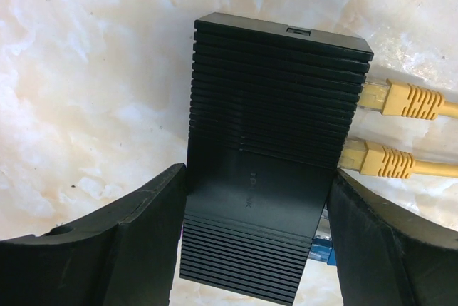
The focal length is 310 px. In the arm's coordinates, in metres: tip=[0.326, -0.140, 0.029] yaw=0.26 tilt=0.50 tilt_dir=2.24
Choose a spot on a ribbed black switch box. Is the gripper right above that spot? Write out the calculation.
Ribbed black switch box: at (278, 80)
Going straight down, the gripper lands at: (255, 174)
Offset right in the image ≈ 0.012 m
Offset up in the image ≈ 0.050 m
Image right, in the arm's axes = (cos(yaw), sin(yaw)) = (cos(0.26), sin(0.26)) = (0.966, 0.257)
Image up, in the arm's axes = (-sin(yaw), cos(yaw)) = (-0.257, 0.966)
Move = offset right × image right + offset up × image up = 0.012 × (0.966, 0.257) + 0.050 × (-0.257, 0.966) = (-0.001, 0.051) m
Goal = tip + move = (0.326, -0.140) + (-0.001, 0.051) = (0.325, -0.089) m
Distance to move = √((-0.001)² + 0.051²) = 0.051 m
Lined up (within 0.02 m)? 0.051 ≥ 0.02, so no
